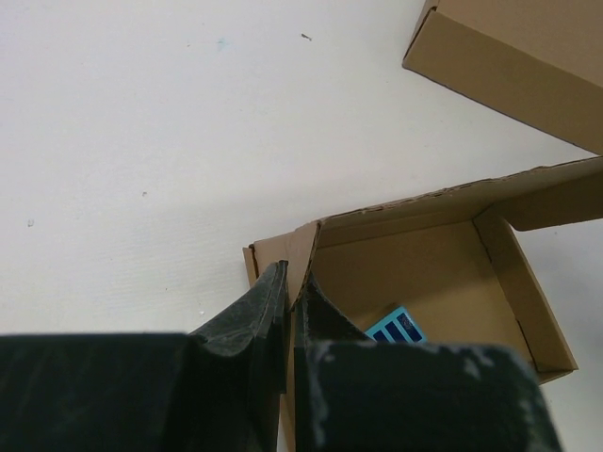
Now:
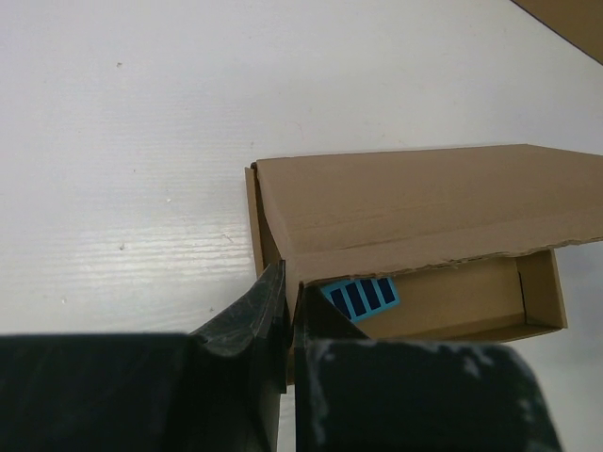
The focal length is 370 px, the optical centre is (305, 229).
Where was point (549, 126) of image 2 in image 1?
hidden
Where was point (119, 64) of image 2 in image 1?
[144, 193]
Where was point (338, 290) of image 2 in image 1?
hidden
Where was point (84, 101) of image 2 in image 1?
[114, 231]
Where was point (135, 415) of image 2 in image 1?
on the gripper
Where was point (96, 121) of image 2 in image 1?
[127, 247]
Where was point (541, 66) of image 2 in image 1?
[507, 144]
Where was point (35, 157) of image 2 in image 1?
[70, 290]
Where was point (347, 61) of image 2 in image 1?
[344, 164]
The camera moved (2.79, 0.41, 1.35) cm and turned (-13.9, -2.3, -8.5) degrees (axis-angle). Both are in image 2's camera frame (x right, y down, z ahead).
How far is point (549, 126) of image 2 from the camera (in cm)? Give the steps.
Match in image 1: hidden, so can't triangulate
Depth by eye ≈ 30.6 cm
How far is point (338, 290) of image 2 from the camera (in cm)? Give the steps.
Match in image 1: hidden, so can't triangulate
Depth by eye ≈ 23.6 cm
